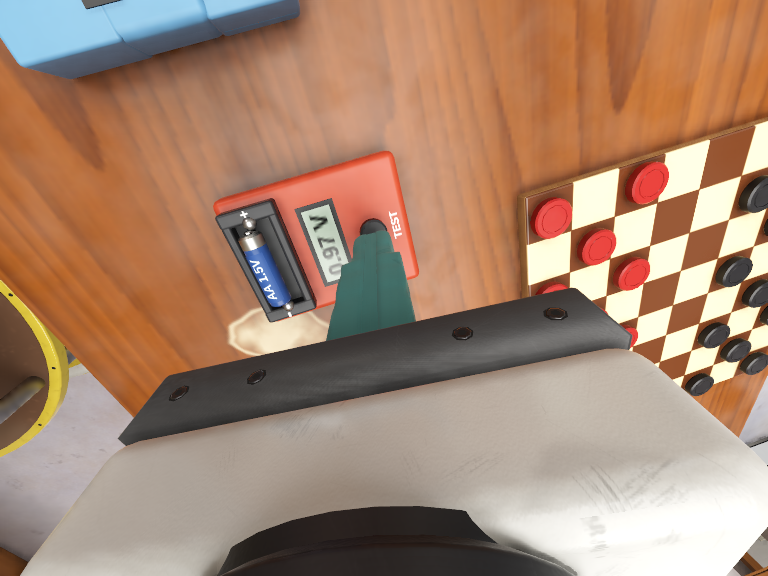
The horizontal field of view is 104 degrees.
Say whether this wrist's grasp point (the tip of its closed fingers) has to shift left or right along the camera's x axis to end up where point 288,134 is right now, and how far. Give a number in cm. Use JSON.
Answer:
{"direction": "left", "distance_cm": 5.4}

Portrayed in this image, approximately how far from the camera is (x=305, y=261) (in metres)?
0.201

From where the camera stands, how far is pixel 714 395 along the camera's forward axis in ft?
1.310

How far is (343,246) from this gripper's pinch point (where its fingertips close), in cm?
2.8

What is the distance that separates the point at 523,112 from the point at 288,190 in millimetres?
165

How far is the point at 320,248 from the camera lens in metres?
0.198

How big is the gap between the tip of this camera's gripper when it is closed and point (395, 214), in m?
0.032

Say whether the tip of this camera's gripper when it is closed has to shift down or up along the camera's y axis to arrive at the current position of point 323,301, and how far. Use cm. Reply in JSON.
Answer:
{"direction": "down", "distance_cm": 3.2}

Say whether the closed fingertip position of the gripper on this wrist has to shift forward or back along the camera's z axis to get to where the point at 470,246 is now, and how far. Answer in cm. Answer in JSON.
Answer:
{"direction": "forward", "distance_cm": 5.5}

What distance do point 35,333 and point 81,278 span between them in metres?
0.501

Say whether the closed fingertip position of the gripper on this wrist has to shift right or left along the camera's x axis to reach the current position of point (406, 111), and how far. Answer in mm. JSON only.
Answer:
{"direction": "right", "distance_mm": 19}

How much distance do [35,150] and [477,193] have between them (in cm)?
26.7

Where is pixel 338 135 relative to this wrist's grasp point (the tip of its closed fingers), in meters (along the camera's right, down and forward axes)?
(-0.024, -0.073, 0.005)

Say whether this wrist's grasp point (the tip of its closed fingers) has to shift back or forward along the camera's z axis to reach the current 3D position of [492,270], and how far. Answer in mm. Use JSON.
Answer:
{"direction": "forward", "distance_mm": 68}

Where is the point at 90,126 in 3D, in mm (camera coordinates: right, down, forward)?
(-161, -89, 165)

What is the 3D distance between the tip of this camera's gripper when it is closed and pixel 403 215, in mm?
35

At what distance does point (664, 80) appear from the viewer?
21.2 cm

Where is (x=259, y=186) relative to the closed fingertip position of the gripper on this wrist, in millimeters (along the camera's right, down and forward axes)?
(-75, -43, 9)

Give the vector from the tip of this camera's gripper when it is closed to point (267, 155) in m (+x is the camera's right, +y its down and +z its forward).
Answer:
(-0.067, -0.060, 0.002)

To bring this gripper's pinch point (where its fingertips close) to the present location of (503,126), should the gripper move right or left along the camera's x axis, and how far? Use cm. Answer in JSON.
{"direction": "right", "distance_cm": 8.6}
